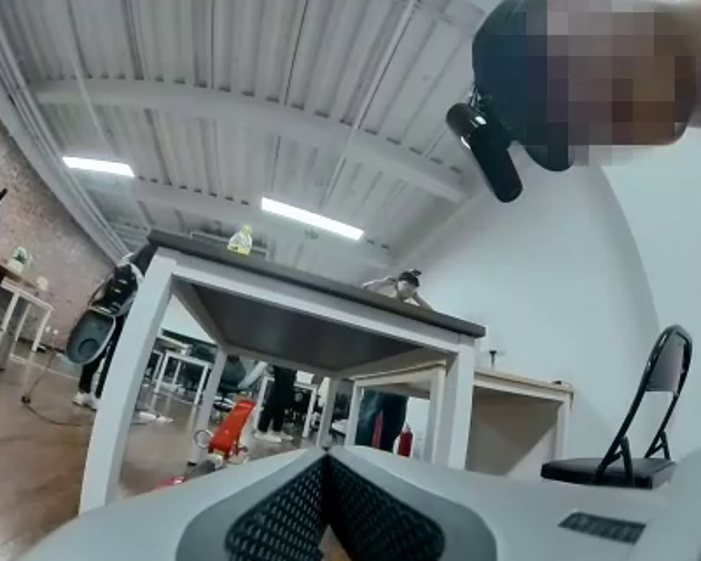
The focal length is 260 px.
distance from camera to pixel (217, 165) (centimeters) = 327
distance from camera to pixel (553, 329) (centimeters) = 152
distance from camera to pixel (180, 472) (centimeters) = 96
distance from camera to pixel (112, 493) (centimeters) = 28
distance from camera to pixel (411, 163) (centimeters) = 265
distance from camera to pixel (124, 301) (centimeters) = 166
